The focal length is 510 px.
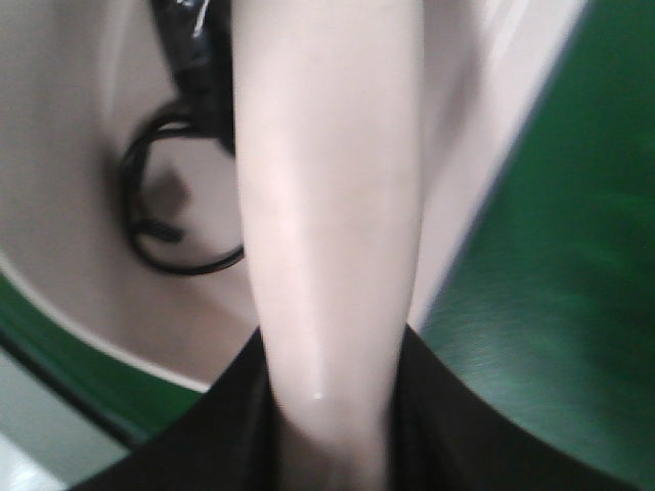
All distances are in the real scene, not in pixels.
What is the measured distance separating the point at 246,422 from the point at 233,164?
14.8 centimetres

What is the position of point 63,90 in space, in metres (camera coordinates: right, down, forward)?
(-0.097, -0.051, 0.186)

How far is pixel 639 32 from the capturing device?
7.17 inches

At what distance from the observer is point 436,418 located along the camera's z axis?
75mm

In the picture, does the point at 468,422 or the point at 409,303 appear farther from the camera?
the point at 409,303

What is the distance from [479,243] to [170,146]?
13.6 cm

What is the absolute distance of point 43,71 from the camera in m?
0.18

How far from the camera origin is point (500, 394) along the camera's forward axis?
0.22 metres

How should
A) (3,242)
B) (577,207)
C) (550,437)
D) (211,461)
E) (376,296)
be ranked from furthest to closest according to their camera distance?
1. (550,437)
2. (577,207)
3. (3,242)
4. (376,296)
5. (211,461)

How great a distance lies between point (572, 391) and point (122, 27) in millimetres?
237

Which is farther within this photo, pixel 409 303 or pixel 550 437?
pixel 550 437

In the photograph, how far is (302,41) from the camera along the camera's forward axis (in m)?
0.10

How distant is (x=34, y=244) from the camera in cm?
17.6

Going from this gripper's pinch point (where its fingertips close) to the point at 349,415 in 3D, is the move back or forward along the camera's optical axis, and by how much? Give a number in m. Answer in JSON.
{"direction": "back", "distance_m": 0.026}

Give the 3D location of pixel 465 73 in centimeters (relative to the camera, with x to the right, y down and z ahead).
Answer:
(5.2, -6.0, 19.5)

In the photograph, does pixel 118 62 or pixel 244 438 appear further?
pixel 118 62

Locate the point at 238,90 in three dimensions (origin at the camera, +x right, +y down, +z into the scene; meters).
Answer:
(-0.020, -0.031, 0.112)

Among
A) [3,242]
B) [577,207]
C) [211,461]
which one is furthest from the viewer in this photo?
[577,207]

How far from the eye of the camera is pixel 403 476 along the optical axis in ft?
0.29

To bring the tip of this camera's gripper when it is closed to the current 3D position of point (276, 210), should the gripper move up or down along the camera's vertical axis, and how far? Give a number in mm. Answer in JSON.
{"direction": "up", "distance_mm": 34}

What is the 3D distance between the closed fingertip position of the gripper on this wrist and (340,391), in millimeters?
27

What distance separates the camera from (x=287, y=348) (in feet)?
0.31

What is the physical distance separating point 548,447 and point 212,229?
0.572 ft

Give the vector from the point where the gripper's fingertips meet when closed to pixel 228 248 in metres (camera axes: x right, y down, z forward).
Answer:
(-0.044, -0.022, 0.100)

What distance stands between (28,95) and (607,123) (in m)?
0.21

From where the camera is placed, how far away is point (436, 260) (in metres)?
0.21

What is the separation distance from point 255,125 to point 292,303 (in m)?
0.04
